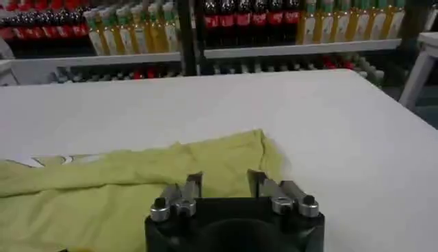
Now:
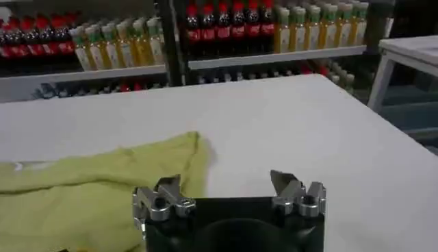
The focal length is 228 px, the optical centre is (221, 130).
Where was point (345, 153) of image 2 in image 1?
[383, 166]
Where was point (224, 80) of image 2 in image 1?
[240, 71]
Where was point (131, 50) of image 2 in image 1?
[145, 35]
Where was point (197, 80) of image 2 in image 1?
[212, 70]
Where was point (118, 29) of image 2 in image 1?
[132, 13]
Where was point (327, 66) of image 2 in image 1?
[353, 60]
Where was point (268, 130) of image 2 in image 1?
[290, 131]
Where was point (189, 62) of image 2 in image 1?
[205, 51]
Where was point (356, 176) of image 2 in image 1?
[400, 197]
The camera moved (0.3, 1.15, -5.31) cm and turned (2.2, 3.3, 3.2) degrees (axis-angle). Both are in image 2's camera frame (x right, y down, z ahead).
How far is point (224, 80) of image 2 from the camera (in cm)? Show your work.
Match in image 1: (240, 71)
Lens distortion: small
Corrected for the turn = (240, 71) rotated by (-2.2, -3.3, -3.2) degrees = (224, 80)
Disparity in x = 224 - 224 = 0 px, too small to triangulate
Estimated depth: about 129.9 cm
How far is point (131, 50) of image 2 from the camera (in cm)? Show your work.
Match in image 1: (145, 35)
Lens distortion: small
Corrected for the turn = (145, 35) rotated by (-2.2, -3.3, -3.2) degrees = (126, 48)
Disparity in x = 126 - 131 = -5 px, too small to triangulate
Estimated depth: about 109.0 cm
